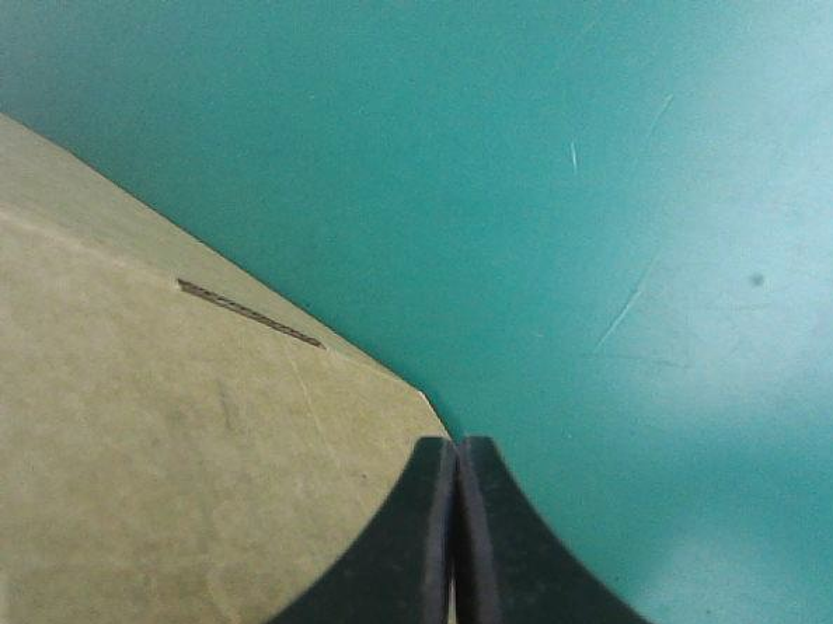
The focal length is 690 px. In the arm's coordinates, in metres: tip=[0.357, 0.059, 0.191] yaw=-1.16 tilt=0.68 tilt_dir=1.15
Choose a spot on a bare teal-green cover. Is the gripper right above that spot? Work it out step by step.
Bare teal-green cover: at (672, 211)
Where the gripper would land: (624, 445)
Error right in the image ≈ 0.016 m
Error up in the image ≈ 0.077 m
Image right, in the arm's axes = (cos(yaw), sin(yaw)) = (cos(-1.16), sin(-1.16)) = (0.399, -0.917)
Image up, in the arm's axes = (-sin(yaw), cos(yaw)) = (0.917, 0.399)
Move = error right × image right + error up × image up = 0.016 × (0.399, -0.917) + 0.077 × (0.917, 0.399) = (0.077, 0.016) m
New position = tip + move = (0.357, 0.059) + (0.077, 0.016) = (0.434, 0.075) m
Distance to move = √(0.077² + 0.016²) = 0.079 m
Lined up (within 0.02 m)? 0.079 ≥ 0.02, so no
